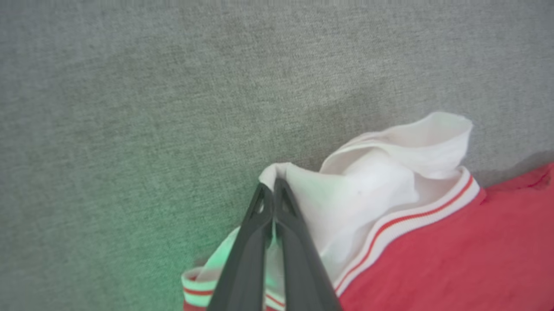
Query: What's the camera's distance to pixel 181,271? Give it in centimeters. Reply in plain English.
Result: The depth of pixel 181,271 is 10.2 centimeters.
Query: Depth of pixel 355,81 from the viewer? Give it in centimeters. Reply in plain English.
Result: Pixel 355,81 appears at a camera distance of 11.4 centimeters.
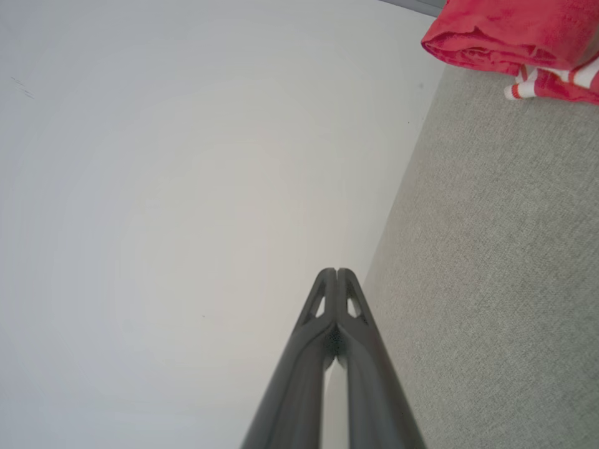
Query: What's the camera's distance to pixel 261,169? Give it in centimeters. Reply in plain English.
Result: The depth of pixel 261,169 is 58.8 centimeters.
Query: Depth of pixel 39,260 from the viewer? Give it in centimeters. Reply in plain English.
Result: Pixel 39,260 appears at a camera distance of 63.9 centimeters.
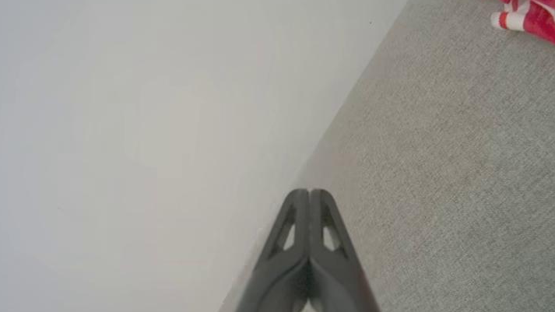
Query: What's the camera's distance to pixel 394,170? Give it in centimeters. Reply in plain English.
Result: The depth of pixel 394,170 is 25.9 centimeters.
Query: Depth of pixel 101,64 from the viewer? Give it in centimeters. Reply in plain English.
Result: Pixel 101,64 appears at a camera distance of 56.9 centimeters.
